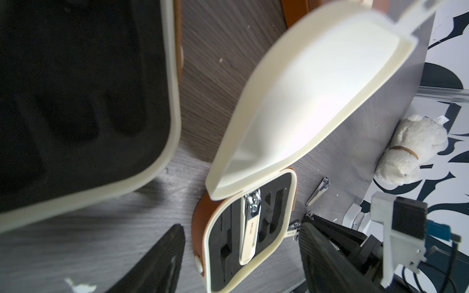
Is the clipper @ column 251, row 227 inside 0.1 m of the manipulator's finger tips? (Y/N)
Y
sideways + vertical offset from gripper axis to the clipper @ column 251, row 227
0.012 m to the right / 0.039 m down
